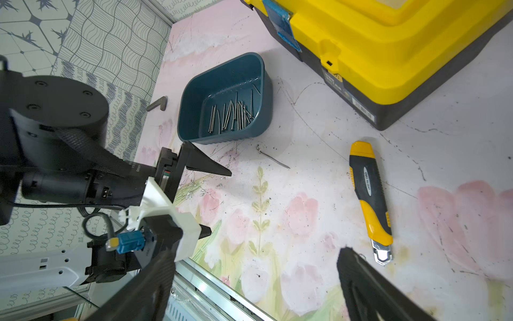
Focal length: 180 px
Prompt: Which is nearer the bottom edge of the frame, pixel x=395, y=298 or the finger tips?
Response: Pixel x=395, y=298

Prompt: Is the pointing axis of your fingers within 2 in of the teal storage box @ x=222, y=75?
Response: No

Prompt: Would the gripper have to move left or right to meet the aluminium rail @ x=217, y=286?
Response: Left

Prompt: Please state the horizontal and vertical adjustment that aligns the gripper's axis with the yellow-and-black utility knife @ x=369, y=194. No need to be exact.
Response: 16 cm to the right, 7 cm down

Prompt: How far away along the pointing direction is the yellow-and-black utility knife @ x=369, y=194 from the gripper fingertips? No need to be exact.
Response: 14 cm

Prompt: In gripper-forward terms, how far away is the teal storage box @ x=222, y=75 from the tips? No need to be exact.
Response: 41 cm

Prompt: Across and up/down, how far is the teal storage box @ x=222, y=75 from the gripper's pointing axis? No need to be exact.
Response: 8 cm to the left, 6 cm up

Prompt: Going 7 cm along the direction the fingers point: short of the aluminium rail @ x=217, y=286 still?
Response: Yes

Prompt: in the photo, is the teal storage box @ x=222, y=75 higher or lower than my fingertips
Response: Higher

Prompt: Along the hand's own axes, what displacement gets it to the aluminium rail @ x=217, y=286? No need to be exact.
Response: 8 cm to the left, 31 cm down, 16 cm forward

